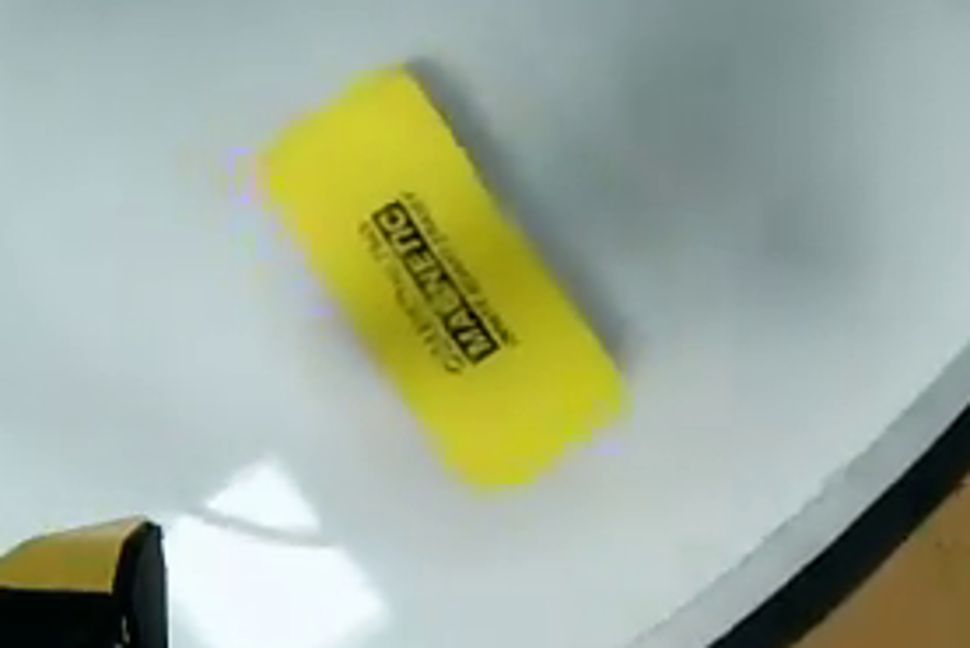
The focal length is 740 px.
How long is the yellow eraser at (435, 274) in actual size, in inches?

4.2

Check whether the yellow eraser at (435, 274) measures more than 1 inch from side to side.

Yes.

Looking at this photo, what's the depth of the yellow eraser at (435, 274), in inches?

7.2

